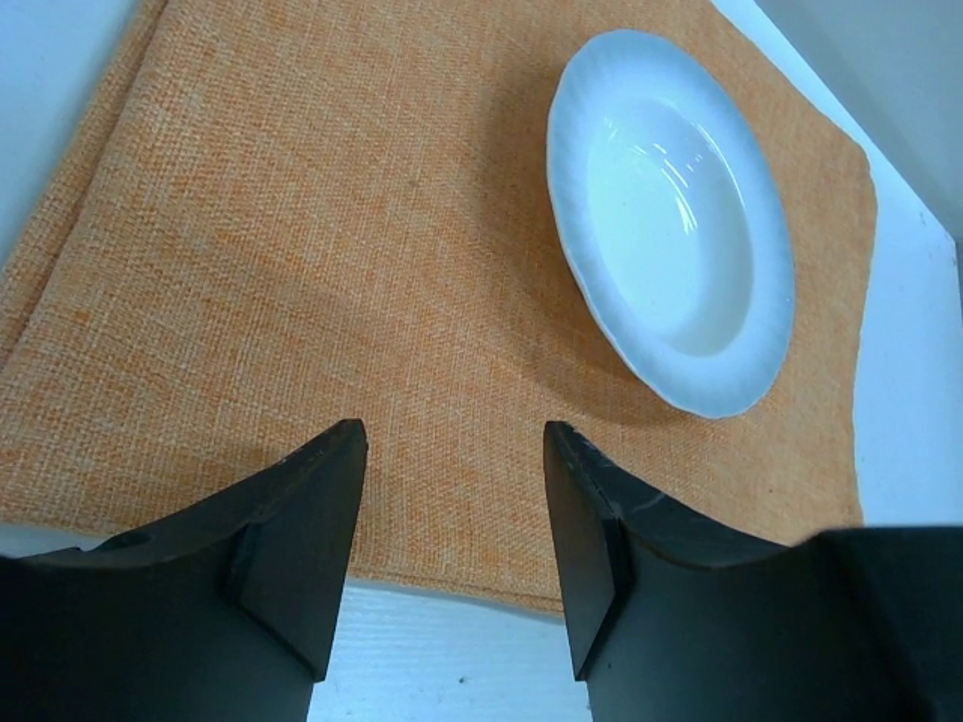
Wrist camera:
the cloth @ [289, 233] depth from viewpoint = 189 millimetres
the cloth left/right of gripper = left
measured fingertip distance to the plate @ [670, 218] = 213 millimetres
